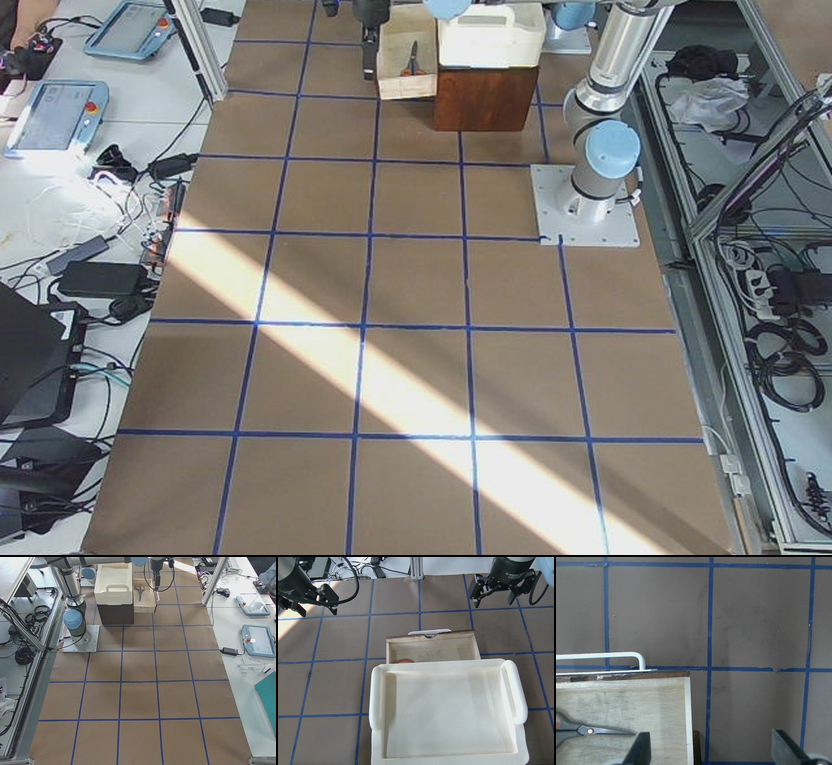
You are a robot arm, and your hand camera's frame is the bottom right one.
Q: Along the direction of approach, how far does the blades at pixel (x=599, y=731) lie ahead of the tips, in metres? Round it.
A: approx. 0.19 m
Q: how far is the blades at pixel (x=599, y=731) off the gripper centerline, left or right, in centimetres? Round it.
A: left 19 cm
